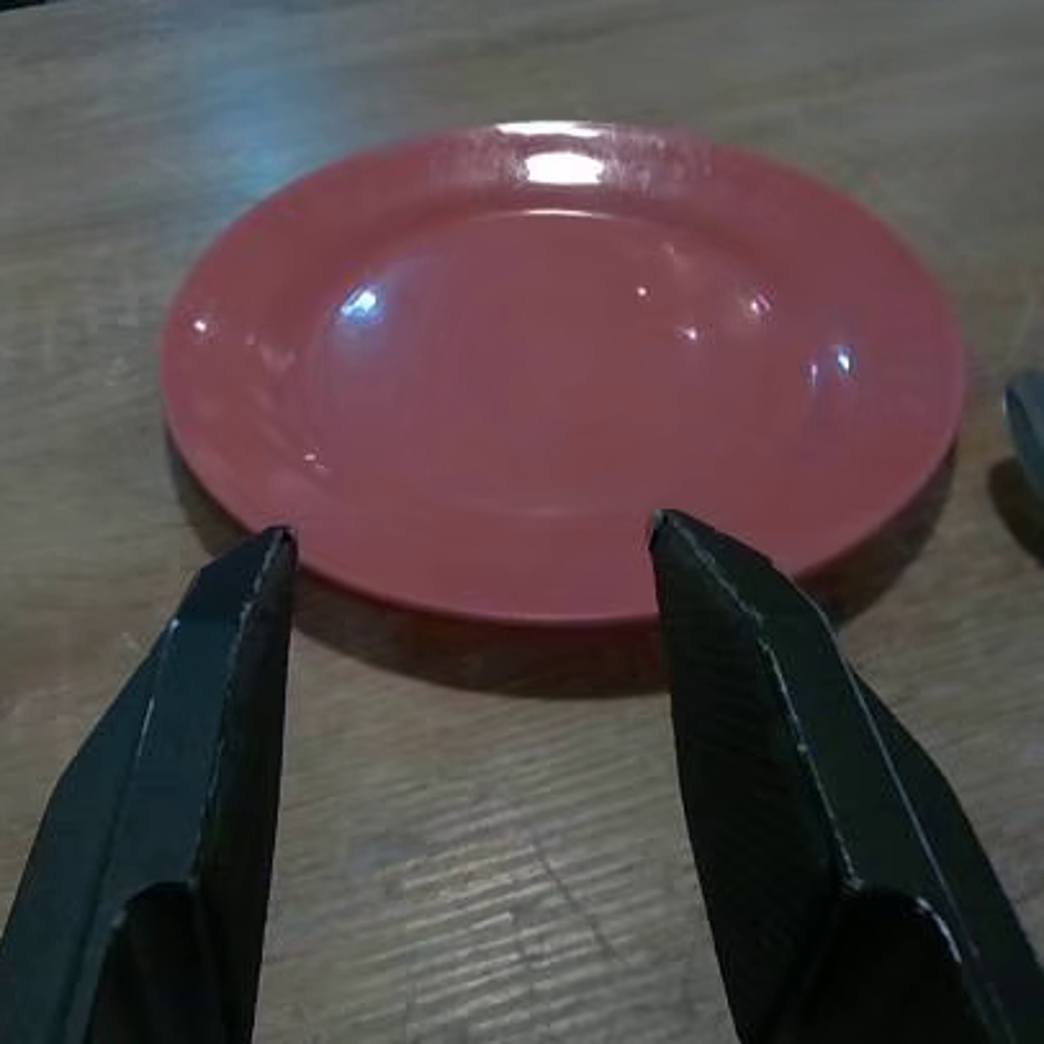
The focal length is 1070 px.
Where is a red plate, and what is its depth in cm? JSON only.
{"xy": [469, 351], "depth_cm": 29.7}
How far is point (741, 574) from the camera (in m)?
0.091
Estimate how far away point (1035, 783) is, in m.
0.192
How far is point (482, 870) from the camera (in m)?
0.187
